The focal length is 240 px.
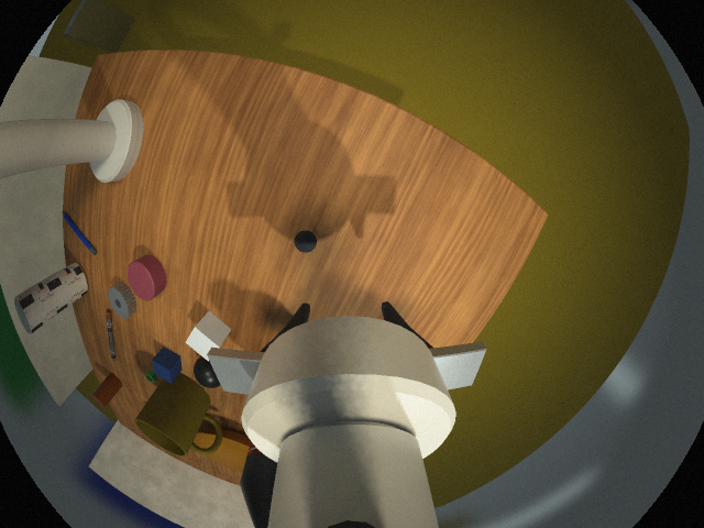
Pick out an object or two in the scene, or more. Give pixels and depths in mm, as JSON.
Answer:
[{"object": "cylinder", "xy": [146, 277], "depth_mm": 175}, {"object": "block", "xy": [167, 364], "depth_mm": 217}, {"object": "cube", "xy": [208, 334], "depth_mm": 193}, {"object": "ball", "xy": [205, 373], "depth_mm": 202}, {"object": "gear", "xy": [124, 298], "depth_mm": 193}, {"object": "coin", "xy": [305, 241], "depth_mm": 190}]

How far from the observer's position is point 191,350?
23.5 cm

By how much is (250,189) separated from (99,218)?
0.229 metres

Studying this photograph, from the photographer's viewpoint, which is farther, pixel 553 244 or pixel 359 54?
pixel 553 244

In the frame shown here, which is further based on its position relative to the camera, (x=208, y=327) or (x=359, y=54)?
(x=359, y=54)

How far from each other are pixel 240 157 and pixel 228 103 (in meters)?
0.051

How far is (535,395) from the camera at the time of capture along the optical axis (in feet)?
5.134

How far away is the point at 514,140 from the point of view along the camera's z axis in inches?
34.11

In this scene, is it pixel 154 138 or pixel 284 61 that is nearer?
pixel 154 138

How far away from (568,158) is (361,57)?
123.0 cm

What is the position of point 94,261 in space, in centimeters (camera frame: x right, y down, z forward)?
(-35.5, -0.4, 19.1)

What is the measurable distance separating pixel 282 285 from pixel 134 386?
1.363ft

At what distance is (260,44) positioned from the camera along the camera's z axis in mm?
700

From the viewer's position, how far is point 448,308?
0.714 ft

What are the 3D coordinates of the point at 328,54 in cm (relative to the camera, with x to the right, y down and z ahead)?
(-10.0, -89.0, 74.2)

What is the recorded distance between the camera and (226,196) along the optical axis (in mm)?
177

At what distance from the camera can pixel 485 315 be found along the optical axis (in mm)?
223

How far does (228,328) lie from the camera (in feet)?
0.721
